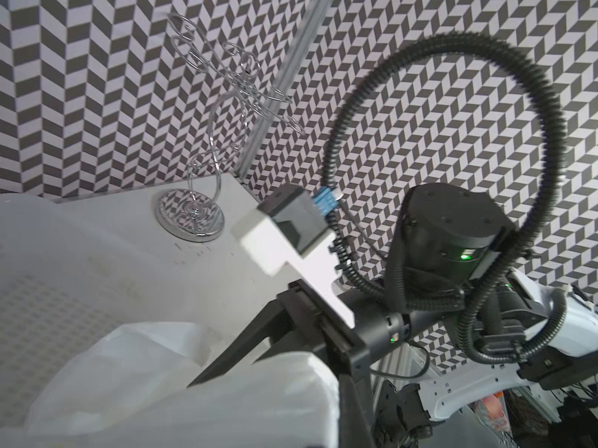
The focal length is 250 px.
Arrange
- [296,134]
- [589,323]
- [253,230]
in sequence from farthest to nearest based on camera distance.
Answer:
[296,134] → [589,323] → [253,230]

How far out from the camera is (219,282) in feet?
1.85

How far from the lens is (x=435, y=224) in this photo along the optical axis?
0.15 m

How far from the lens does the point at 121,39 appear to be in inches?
16.28

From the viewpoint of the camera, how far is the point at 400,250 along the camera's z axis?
171mm

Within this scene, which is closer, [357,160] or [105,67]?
[105,67]

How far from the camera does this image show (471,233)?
147 mm

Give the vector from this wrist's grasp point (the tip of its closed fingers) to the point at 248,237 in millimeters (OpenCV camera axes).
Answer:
(-34, -48, 42)

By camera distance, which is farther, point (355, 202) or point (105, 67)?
point (355, 202)

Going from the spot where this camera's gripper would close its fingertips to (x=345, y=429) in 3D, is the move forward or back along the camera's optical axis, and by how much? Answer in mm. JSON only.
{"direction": "back", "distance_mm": 30}

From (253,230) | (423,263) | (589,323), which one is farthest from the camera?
(589,323)

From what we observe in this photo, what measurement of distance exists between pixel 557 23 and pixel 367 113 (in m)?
0.36

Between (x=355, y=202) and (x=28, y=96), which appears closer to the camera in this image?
(x=28, y=96)

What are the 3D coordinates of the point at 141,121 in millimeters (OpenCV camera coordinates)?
(-305, -187, 530)

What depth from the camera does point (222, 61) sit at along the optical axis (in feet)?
1.82

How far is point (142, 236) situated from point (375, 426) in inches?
24.54

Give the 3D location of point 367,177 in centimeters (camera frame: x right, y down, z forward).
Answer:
(19.1, -11.8, 67.8)

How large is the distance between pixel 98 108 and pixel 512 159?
0.80 metres

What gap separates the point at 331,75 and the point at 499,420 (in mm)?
1020

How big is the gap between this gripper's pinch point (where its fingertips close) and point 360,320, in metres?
0.09

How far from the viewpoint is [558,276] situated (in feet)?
1.70

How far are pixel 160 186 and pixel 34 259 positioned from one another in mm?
279

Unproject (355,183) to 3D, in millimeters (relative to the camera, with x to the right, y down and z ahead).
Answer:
(165, -104, 698)

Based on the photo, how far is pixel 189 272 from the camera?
0.55 meters

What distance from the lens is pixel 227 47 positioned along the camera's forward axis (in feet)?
1.79

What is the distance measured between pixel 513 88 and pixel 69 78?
76.7 centimetres

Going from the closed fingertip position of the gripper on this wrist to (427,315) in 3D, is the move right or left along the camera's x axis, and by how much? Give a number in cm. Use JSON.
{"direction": "right", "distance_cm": 9.3}
